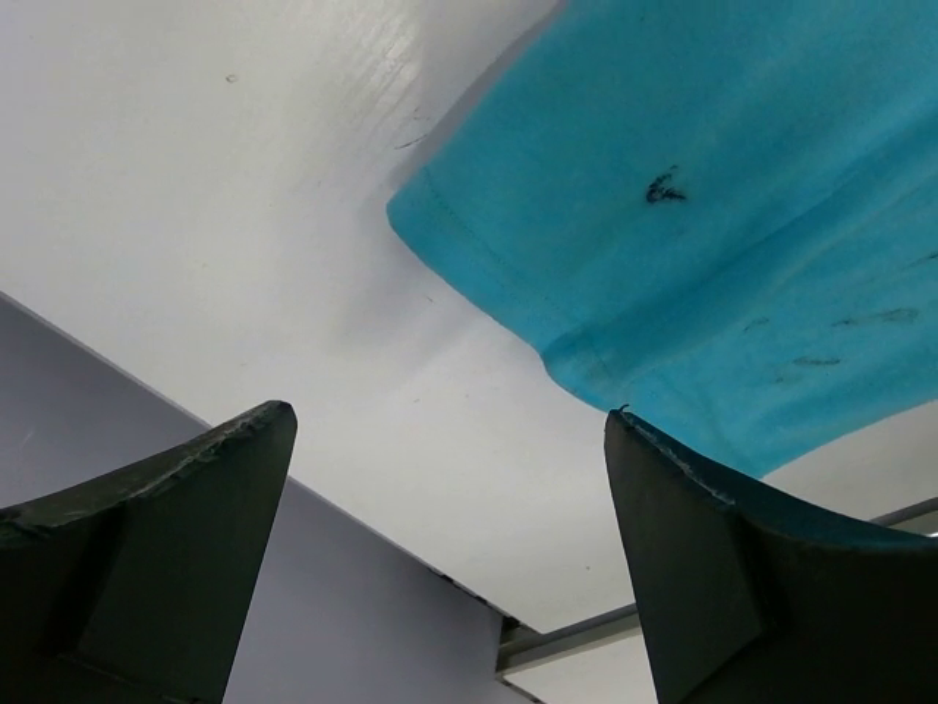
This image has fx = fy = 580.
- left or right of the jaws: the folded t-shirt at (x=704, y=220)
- Confirmed: right.
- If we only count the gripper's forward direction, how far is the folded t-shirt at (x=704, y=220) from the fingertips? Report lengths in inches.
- The folded t-shirt at (x=704, y=220): 2.1 inches.
